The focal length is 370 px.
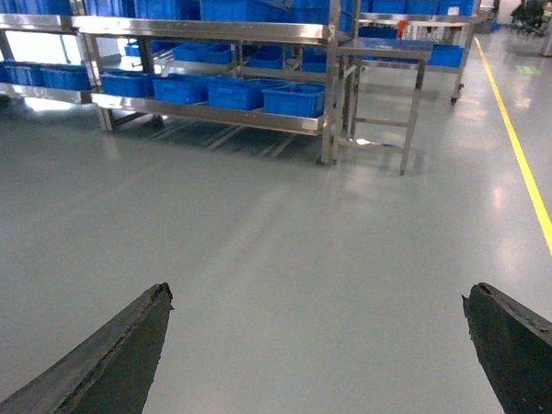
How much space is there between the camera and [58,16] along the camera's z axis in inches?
107.77

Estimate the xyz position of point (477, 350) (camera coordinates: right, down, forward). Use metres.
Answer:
(0.051, 0.036, 0.091)

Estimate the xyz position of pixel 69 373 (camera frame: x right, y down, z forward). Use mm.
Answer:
(-38, 30, 68)

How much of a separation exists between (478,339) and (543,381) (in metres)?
0.020

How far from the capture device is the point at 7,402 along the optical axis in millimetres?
61

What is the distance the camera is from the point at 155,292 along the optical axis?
0.307 feet

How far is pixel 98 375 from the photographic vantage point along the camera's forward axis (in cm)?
6.8

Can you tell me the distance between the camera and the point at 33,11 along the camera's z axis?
2.806 metres

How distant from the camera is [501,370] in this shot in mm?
84

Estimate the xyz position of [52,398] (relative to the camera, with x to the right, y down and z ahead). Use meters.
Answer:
(-0.037, 0.032, 0.062)

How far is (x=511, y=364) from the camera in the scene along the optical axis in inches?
3.17

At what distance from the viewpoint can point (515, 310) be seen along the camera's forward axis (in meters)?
0.085

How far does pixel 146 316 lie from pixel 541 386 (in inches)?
3.31

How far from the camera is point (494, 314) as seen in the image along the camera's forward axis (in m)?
0.086

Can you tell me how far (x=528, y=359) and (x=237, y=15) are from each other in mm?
2525
